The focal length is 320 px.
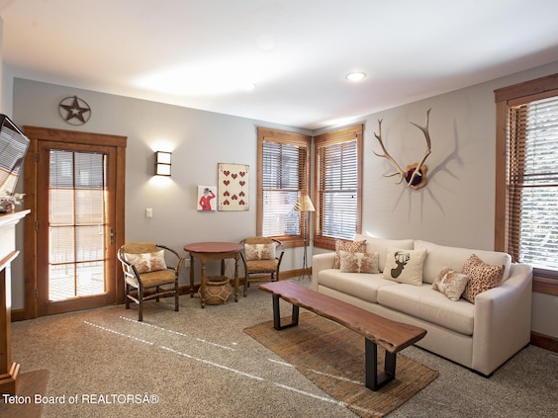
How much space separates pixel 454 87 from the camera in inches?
142

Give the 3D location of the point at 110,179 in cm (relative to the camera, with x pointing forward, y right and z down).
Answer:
(408, -213, -38)

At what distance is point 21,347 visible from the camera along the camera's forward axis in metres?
2.98

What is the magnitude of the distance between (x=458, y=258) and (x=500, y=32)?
2073 millimetres

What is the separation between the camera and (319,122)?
17.3 ft

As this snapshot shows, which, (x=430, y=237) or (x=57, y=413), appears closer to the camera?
(x=57, y=413)

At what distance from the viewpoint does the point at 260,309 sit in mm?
4036

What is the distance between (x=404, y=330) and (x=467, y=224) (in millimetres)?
1835

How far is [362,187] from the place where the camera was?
489 centimetres

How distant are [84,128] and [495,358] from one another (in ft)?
15.8

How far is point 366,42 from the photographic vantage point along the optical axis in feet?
8.64

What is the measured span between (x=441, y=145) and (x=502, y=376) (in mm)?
2443

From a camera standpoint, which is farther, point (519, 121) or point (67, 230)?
point (67, 230)

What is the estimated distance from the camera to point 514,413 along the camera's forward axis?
2106 mm

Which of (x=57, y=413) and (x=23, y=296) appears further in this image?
(x=23, y=296)

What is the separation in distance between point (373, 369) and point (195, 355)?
153cm

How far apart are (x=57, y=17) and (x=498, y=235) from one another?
4.32m

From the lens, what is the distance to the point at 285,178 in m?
5.61

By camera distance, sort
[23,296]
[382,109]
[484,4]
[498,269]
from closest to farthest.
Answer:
1. [484,4]
2. [498,269]
3. [23,296]
4. [382,109]

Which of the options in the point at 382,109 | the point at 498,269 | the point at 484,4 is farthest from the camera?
the point at 382,109

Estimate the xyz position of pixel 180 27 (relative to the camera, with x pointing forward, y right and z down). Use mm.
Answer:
(2450, -748, -1384)

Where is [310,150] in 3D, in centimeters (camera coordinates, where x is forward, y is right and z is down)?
(583, 57, -106)

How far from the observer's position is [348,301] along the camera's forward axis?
380 cm
